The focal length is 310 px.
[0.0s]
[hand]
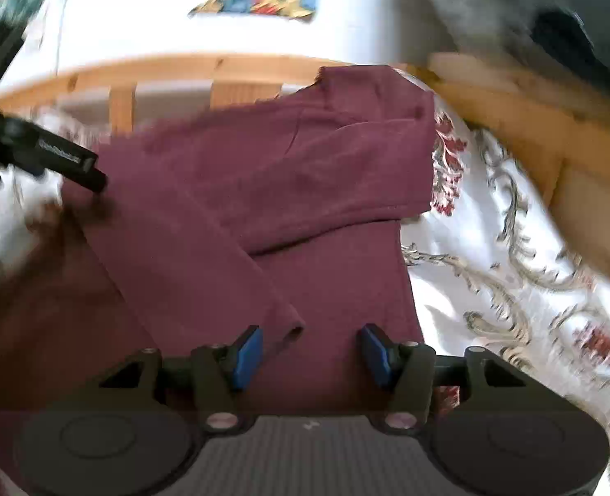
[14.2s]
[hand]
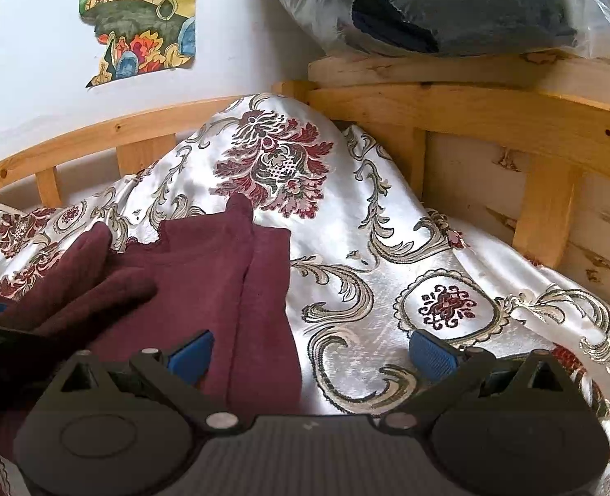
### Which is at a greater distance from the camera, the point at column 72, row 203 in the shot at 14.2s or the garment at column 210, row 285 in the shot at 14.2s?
point at column 72, row 203 in the shot at 14.2s

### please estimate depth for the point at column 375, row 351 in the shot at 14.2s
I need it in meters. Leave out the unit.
0.156

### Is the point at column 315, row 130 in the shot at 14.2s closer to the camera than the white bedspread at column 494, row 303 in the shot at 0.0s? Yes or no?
no

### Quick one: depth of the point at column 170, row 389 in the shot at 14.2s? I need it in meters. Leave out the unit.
0.066

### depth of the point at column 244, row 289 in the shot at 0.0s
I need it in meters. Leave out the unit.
0.190

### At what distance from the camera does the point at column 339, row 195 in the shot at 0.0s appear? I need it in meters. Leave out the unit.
0.243

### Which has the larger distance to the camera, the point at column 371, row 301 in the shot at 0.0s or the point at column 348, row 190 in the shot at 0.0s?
point at column 348, row 190 in the shot at 0.0s

